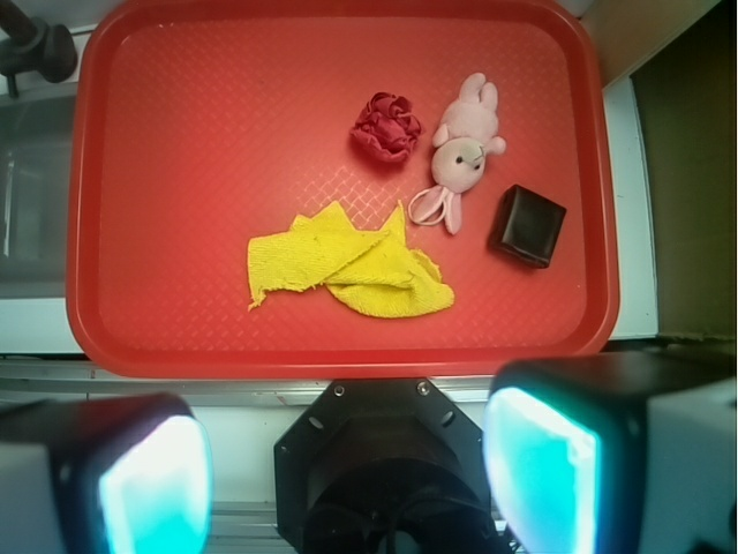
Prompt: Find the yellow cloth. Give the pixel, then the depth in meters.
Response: <345, 266>, 0.270 m

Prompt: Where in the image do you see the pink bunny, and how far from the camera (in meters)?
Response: <466, 154>, 0.254 m

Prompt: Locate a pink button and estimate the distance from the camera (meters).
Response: No pink button in view

